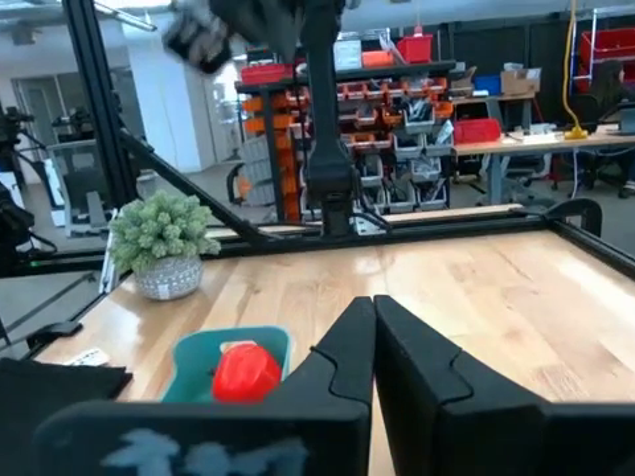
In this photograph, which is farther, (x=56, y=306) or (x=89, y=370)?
(x=56, y=306)

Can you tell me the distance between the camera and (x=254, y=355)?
14.12 inches

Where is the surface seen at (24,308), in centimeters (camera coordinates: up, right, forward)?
(-43.2, -178.5, 262.5)

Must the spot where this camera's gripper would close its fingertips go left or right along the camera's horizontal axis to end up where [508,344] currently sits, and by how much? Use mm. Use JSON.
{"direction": "right", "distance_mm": 176}

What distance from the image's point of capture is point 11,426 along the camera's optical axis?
0.354 m

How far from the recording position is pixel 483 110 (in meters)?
3.469

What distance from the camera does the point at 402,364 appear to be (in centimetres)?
7.3

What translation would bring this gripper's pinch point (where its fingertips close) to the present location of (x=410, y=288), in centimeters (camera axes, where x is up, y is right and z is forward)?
(-4.8, 10.9, 44.9)

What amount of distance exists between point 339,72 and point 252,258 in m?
1.645

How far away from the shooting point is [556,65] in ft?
12.714

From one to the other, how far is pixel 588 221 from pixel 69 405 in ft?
2.527

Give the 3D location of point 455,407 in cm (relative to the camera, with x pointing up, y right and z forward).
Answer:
(-2.2, 1.8, 5.4)

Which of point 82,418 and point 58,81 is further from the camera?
point 58,81

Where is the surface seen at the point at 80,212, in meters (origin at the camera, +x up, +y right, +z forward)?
(0.189, -1.739, 3.160)

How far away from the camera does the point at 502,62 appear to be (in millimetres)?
3980

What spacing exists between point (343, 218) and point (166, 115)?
480.6cm

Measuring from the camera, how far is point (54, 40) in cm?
462.6

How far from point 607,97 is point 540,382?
283.7 centimetres

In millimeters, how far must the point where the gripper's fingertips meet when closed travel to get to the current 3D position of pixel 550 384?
326

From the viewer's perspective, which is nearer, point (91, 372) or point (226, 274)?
point (91, 372)

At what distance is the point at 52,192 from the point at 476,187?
346.5 centimetres

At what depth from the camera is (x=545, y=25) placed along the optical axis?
390.1cm

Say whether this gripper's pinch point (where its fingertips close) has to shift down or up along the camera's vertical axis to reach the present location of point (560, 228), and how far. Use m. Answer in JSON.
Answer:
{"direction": "up", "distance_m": 0.035}

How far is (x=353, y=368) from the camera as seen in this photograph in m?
0.066

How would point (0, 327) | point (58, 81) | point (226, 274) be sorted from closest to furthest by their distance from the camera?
point (226, 274) < point (0, 327) < point (58, 81)

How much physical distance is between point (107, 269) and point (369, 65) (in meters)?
1.848

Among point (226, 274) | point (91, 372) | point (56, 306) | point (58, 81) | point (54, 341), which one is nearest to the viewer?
point (91, 372)
